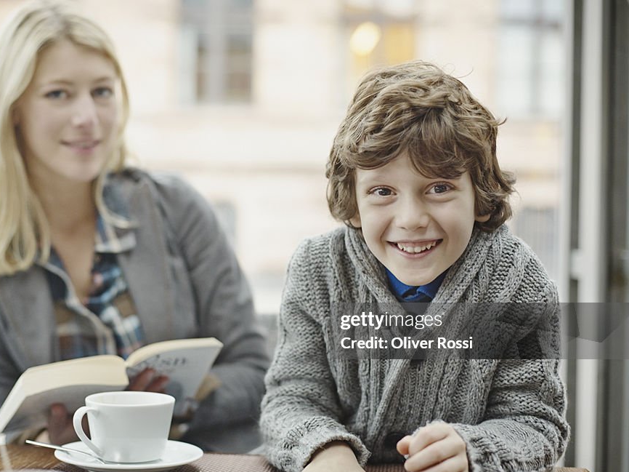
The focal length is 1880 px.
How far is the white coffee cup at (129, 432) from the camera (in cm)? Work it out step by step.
Edges: (72, 422), (171, 422)
True size across the line of sight ≈ 9.7 cm
Size in the image = 171 - 72 = 99 px
Distance from the camera = focal length · true size / size in the image = 1880 · 9.7 / 99 = 184.2 cm
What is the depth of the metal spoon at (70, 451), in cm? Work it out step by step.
Edges: (25, 440), (101, 458)
True size across the line of sight ≈ 7.7 cm
Size in the image = √((101 - 25)² + (458 - 440)²) = 78 px
Distance from the camera = focal length · true size / size in the image = 1880 · 7.7 / 78 = 185.6 cm
